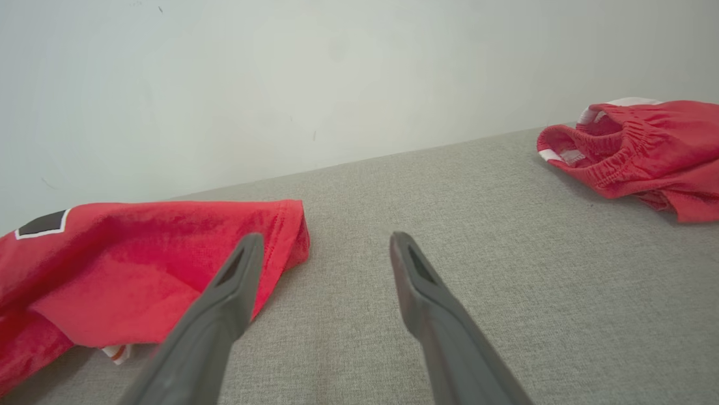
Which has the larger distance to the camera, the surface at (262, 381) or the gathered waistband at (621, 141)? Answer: The gathered waistband at (621, 141).
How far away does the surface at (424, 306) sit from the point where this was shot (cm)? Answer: About 7.9 cm.
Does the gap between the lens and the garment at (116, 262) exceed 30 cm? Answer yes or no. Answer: no
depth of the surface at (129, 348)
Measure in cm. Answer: It's roughly 18.3 cm from the lens.
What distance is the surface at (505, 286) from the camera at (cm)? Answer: Roughly 19.4 cm from the viewpoint.
